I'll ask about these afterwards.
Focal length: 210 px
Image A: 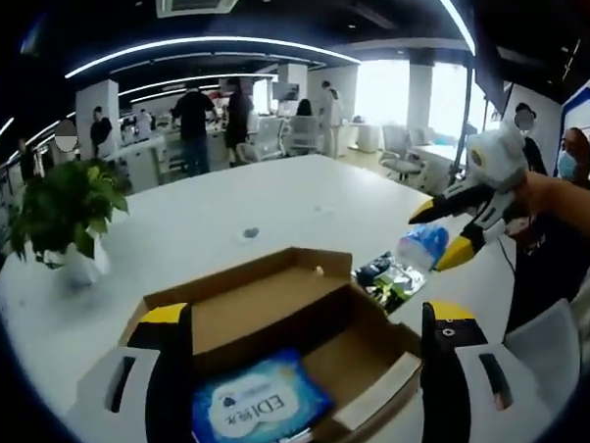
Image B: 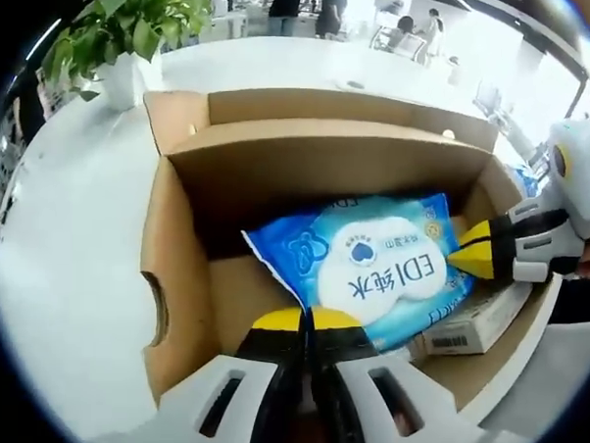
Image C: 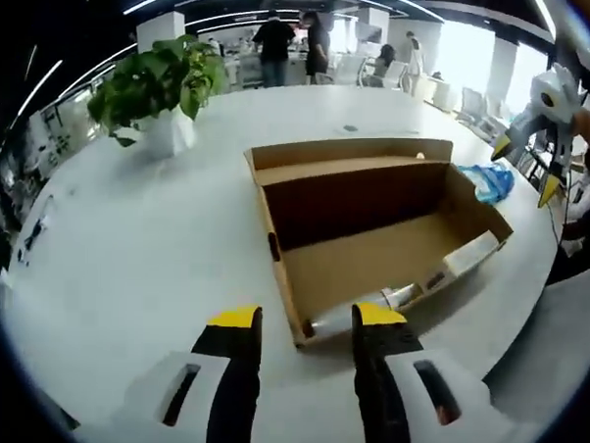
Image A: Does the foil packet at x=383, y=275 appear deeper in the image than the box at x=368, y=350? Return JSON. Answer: {"value": true}
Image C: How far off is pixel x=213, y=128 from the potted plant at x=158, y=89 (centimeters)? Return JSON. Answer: {"value_cm": 25.1}
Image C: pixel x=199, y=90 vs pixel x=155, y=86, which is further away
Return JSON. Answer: {"value": "pixel x=199, y=90"}
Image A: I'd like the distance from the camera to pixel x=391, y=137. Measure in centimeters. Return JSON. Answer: {"value_cm": 245.4}
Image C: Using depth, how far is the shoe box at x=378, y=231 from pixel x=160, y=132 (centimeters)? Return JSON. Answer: {"value_cm": 50.1}
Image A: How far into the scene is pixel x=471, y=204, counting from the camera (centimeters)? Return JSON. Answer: {"value_cm": 20.6}
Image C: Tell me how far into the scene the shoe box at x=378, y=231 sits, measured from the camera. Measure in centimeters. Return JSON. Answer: {"value_cm": 27.3}
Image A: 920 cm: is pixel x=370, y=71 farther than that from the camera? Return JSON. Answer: {"value": false}
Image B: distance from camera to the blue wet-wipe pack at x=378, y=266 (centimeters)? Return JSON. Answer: {"value_cm": 13.1}
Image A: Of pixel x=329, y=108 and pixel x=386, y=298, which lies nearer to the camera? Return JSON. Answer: {"value": "pixel x=386, y=298"}
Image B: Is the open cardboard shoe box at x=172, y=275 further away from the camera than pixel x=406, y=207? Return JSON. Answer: {"value": false}
